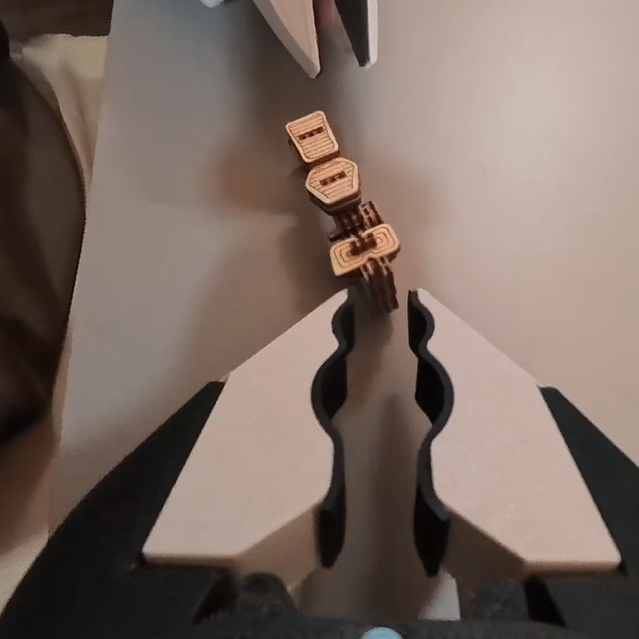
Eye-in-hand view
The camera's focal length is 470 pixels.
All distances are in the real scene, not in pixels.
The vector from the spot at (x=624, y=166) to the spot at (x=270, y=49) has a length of 0.172 m.
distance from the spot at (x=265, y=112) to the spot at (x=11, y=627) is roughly 0.212 m
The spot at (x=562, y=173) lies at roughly 0.187 m from the camera.
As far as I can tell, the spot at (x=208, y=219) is 0.216 m from the camera.
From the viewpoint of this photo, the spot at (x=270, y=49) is 0.237 m away.
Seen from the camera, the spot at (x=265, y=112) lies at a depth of 0.227 m.
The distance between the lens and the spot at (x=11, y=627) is 0.061 m.
